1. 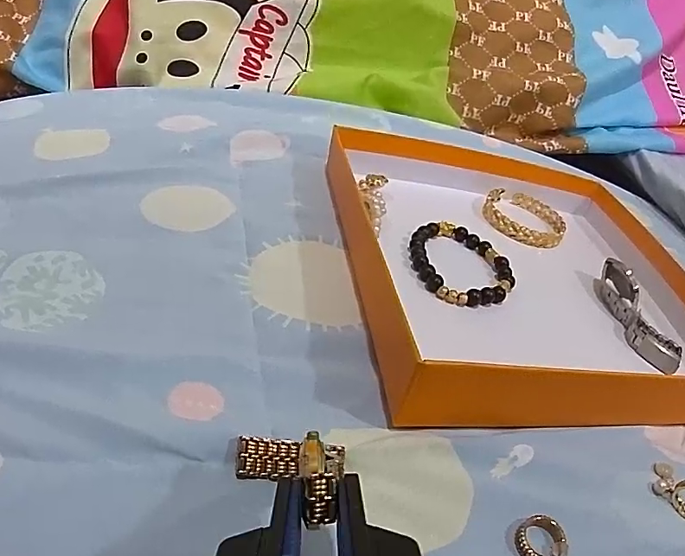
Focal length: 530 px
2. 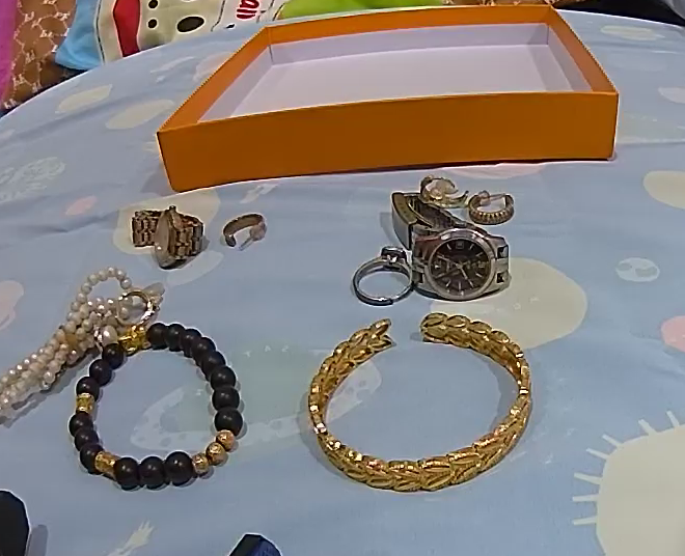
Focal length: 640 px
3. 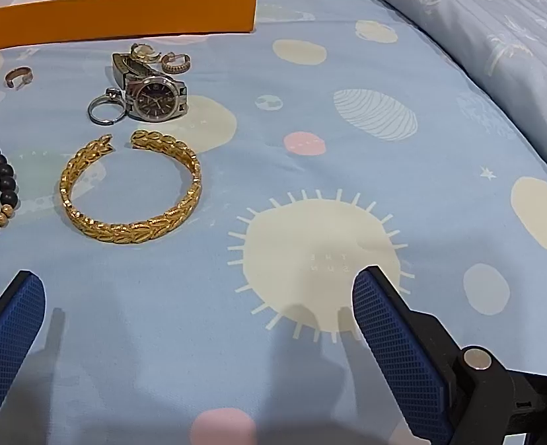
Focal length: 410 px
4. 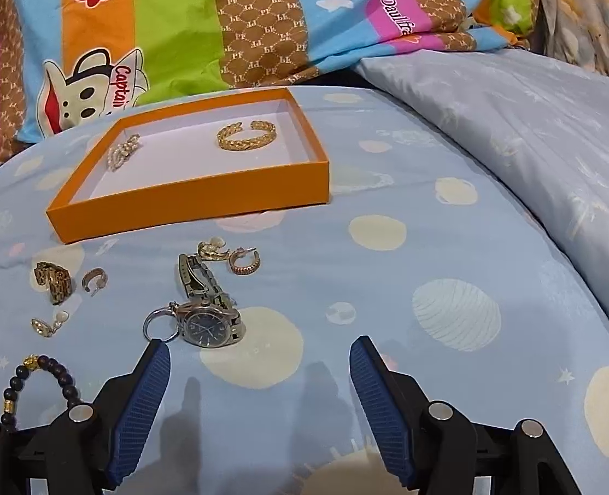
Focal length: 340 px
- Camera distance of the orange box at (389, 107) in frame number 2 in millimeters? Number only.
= 273
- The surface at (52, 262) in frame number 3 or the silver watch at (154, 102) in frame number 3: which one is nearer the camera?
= surface at (52, 262) in frame number 3
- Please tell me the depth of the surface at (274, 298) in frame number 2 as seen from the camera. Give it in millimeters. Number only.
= 221
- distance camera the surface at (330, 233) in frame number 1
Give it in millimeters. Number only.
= 273
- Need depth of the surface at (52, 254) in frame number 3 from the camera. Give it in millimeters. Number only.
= 137
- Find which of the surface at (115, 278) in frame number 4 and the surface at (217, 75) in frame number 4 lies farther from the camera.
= surface at (217, 75) in frame number 4
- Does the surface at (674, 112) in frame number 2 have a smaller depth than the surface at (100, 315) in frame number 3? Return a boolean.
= false
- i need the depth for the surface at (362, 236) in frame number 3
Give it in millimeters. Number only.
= 165
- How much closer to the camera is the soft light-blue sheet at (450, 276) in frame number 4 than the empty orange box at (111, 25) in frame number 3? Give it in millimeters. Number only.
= 56
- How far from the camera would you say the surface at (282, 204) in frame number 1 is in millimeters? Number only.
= 288
